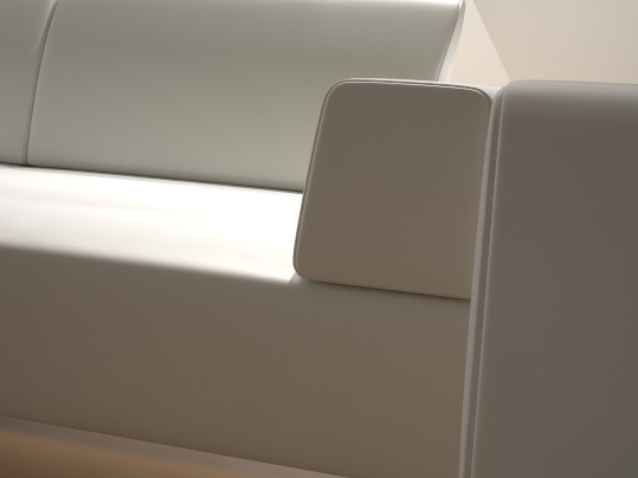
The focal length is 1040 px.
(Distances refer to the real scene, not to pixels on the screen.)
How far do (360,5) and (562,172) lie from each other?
1277mm

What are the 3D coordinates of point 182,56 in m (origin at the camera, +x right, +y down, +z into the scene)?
(-0.23, -0.31, 1.72)

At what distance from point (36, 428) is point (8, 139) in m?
0.49

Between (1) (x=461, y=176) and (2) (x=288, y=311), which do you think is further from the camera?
(2) (x=288, y=311)

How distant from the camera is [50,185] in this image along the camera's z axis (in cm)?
147

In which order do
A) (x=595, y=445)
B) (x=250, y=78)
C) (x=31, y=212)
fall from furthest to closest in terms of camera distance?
(x=250, y=78), (x=31, y=212), (x=595, y=445)

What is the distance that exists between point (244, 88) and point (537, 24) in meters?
0.82

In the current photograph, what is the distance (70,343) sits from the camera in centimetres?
112

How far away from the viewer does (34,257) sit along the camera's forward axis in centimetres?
113

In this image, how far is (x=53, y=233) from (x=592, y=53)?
135cm

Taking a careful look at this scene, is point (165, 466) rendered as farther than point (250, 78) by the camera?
No

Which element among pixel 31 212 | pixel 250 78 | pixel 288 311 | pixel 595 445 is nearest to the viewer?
pixel 595 445

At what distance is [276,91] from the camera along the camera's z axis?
1670mm

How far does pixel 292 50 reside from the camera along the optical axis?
65.9 inches

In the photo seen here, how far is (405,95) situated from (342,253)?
17 centimetres

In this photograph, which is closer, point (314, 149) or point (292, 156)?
point (314, 149)

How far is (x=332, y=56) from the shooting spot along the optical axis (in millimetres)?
1654

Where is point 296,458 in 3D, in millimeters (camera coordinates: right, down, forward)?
(-22, 213, 1064)

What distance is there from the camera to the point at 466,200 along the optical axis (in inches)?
38.5

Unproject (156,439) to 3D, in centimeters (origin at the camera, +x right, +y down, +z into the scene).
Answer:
(-17, 20, 111)

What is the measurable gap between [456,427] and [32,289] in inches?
18.3

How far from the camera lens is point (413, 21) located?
1635 millimetres

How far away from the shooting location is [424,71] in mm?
1611
